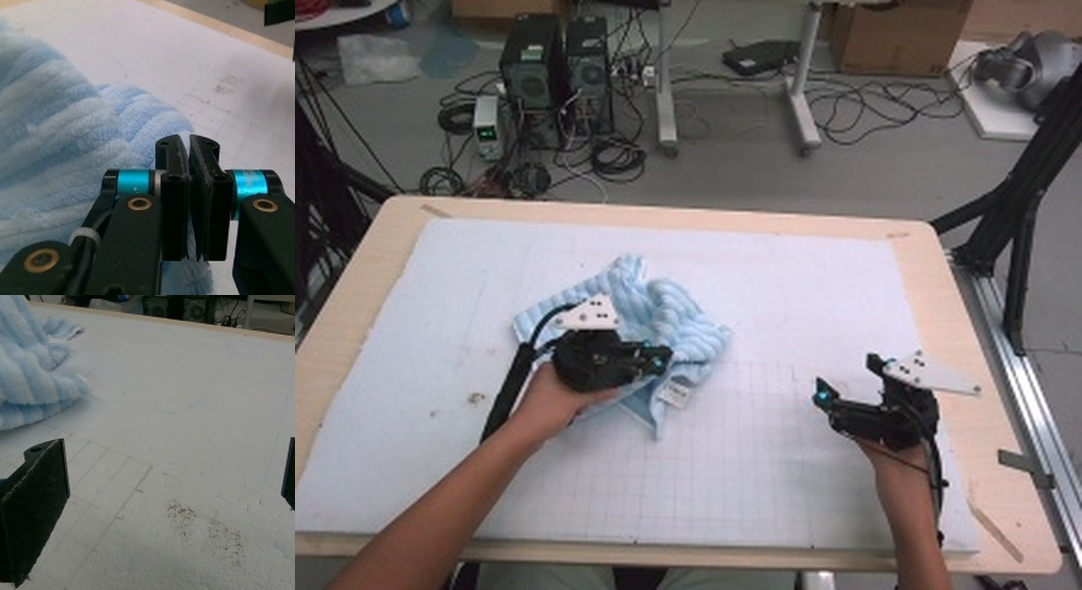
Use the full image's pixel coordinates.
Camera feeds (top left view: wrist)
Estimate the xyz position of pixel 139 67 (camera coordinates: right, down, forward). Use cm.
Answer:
(-0.9, -9.1, 32.0)

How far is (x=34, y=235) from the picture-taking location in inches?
4.66

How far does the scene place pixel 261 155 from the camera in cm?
24.8

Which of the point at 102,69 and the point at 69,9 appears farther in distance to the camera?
the point at 69,9

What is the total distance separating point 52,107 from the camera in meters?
0.123

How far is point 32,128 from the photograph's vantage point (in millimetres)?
124

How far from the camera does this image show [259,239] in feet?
0.201

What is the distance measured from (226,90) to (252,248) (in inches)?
10.81

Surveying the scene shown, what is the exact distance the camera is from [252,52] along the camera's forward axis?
15.91 inches

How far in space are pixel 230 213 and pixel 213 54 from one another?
33.6 cm

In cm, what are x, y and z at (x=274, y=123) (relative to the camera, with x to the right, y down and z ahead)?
(13.2, -2.5, 28.7)

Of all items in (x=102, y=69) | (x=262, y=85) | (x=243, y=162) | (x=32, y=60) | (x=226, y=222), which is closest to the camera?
(x=226, y=222)

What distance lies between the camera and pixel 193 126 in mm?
262

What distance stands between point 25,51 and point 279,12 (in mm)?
278

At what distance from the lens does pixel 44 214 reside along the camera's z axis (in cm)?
12.0

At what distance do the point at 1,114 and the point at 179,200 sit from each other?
93 mm

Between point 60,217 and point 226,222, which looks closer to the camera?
point 226,222
